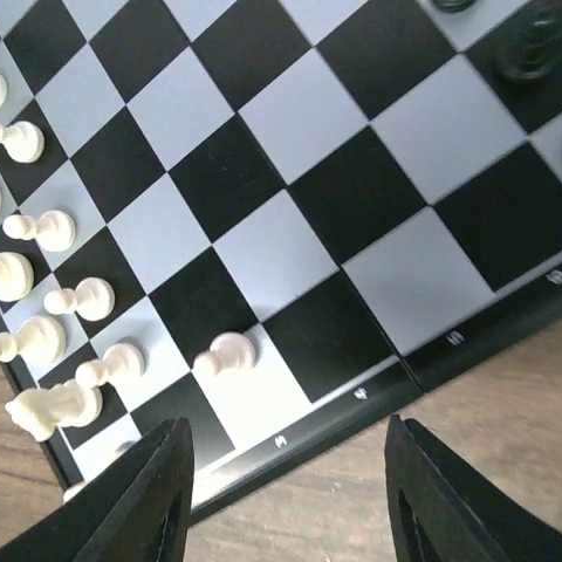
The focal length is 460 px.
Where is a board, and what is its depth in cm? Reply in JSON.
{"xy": [321, 180], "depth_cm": 14.5}
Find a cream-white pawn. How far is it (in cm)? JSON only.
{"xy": [21, 137], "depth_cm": 17.3}
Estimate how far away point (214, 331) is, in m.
0.16
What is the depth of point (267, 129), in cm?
15.0
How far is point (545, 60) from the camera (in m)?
0.12
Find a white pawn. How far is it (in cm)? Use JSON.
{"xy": [91, 299], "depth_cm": 16.3}
